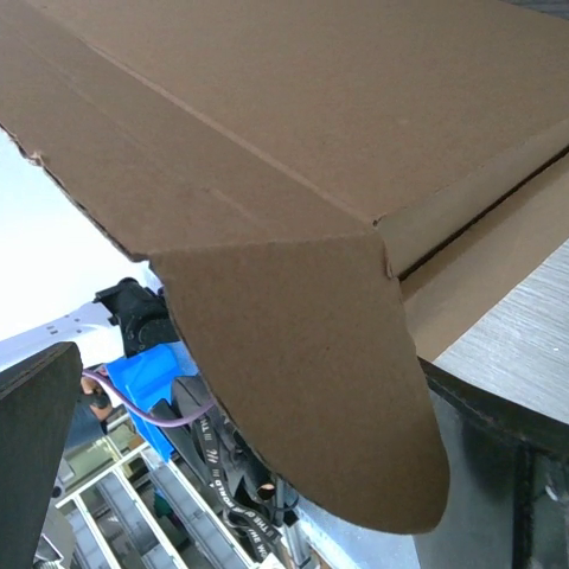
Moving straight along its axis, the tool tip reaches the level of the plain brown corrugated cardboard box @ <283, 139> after 1.4 inches.
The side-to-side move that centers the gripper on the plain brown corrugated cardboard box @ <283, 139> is 0.6 inches to the right.
